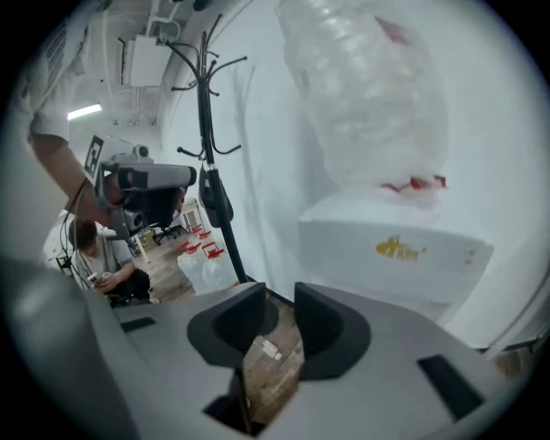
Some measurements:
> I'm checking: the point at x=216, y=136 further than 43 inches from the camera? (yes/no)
No
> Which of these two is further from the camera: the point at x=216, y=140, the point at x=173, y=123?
The point at x=173, y=123
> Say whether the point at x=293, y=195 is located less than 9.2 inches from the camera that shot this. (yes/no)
No
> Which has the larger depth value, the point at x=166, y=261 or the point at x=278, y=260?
The point at x=166, y=261
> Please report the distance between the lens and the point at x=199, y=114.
16.5 inches
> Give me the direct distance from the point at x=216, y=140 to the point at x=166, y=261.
76.8 inches
